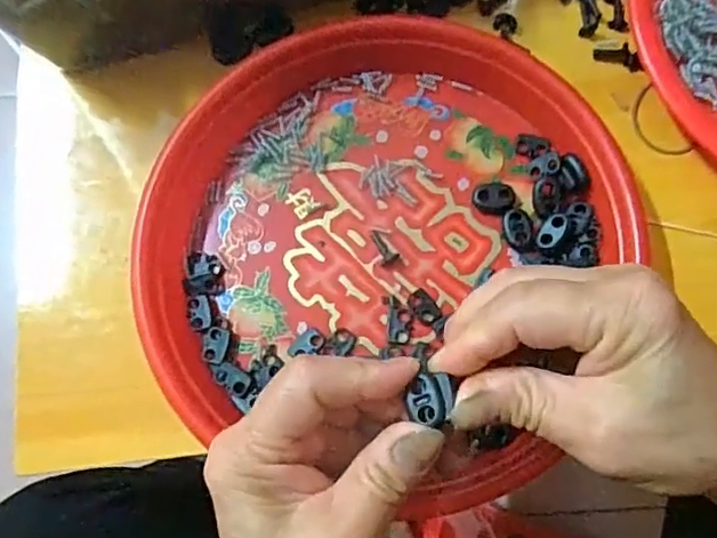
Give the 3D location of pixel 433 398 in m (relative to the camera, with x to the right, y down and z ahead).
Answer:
(0.026, 0.045, 0.223)

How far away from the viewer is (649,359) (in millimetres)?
190

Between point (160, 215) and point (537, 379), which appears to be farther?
point (160, 215)

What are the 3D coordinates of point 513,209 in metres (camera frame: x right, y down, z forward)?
(0.078, -0.030, 0.322)

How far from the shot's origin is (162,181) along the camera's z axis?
0.322 m

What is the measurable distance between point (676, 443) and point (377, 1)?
0.280m

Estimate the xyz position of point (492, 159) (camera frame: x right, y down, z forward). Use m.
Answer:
(0.070, -0.057, 0.335)

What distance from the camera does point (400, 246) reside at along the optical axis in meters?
0.328

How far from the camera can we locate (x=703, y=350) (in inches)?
7.59

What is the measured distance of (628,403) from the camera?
193mm

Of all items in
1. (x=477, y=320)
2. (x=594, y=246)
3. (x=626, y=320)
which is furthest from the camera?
(x=594, y=246)

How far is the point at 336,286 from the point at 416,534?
1.469 feet

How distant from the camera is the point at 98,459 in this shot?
1.067ft

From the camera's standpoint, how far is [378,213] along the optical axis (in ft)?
1.094

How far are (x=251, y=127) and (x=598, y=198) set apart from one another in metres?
0.183

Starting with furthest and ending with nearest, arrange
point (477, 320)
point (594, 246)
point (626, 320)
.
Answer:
point (594, 246) > point (477, 320) > point (626, 320)

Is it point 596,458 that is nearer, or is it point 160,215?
point 596,458

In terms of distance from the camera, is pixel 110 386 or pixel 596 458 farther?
pixel 110 386

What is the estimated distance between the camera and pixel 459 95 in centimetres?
34.6

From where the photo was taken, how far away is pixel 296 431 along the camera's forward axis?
21.7 centimetres

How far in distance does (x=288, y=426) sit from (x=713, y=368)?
0.448ft

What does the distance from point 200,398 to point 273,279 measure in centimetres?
6.8
